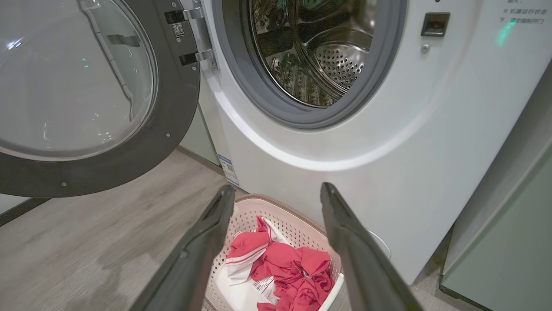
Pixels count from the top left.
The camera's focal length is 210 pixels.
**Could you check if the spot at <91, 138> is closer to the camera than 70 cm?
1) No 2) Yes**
2

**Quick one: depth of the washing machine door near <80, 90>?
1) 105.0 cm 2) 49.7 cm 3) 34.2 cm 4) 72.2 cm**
3

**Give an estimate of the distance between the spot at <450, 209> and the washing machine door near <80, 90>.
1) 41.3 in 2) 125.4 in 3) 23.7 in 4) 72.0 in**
3

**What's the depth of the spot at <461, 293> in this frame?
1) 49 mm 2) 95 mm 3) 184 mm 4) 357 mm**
4

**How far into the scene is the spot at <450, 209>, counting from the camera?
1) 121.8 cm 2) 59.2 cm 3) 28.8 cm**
3

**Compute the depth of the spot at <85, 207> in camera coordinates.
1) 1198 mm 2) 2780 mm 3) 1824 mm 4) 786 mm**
4

